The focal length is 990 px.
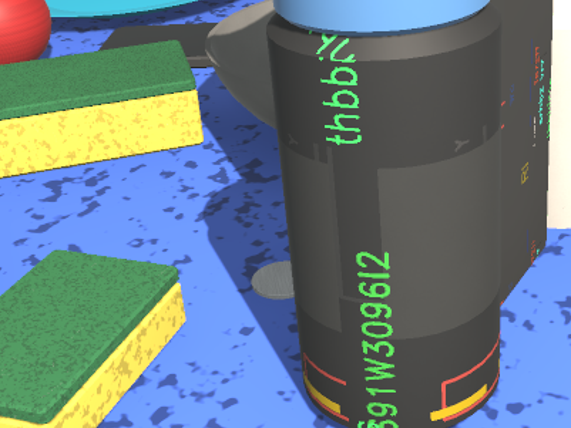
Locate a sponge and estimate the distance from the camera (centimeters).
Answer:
(87, 108), 51.4 centimeters

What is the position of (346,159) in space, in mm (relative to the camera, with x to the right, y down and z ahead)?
(17, -15, 271)

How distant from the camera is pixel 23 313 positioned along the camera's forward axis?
14.26 inches

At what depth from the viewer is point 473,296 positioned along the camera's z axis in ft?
0.978

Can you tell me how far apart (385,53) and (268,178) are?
24.4 centimetres

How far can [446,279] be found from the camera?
289 mm

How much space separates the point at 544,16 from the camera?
357 millimetres

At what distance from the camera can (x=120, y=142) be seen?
525 millimetres

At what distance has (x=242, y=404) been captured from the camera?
1.135ft

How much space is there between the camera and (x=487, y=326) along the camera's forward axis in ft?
1.017

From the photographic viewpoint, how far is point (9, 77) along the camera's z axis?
1.786 feet

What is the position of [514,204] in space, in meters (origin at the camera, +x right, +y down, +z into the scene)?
(0.087, -0.004, 0.369)
